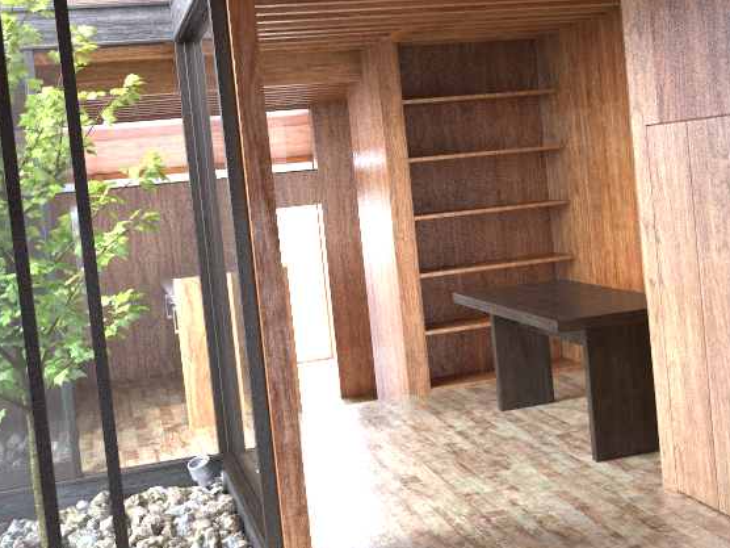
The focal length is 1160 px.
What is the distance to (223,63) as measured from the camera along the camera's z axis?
4438 mm

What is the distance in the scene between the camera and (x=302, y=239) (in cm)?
1222

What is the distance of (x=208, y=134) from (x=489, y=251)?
284 centimetres

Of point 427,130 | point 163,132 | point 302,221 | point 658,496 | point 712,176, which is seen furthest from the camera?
point 302,221

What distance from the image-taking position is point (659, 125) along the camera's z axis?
4630mm

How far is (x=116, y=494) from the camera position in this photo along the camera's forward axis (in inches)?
176

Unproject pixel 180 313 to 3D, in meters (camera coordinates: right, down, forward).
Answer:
(-1.12, 0.24, 7.34)

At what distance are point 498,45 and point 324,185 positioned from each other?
2.47m

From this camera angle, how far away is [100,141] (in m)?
9.65

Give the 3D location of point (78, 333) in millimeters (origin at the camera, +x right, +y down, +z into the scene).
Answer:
(-1042, 213, 4421)

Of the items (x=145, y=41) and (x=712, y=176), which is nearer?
(x=712, y=176)

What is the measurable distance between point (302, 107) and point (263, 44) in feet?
9.62

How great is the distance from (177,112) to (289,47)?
2502 millimetres

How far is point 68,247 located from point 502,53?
4.42 metres

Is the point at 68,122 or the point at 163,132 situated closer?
the point at 68,122

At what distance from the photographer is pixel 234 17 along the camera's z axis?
4.38 metres

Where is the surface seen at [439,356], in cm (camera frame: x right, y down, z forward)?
(52, 57, 809)

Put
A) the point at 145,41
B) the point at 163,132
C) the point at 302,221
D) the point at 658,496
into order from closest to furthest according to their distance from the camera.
the point at 658,496 → the point at 145,41 → the point at 163,132 → the point at 302,221

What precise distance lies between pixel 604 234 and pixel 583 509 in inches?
113

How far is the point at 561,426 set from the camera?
631 centimetres

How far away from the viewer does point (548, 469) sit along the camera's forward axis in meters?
5.48

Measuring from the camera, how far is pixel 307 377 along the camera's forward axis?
11389 millimetres
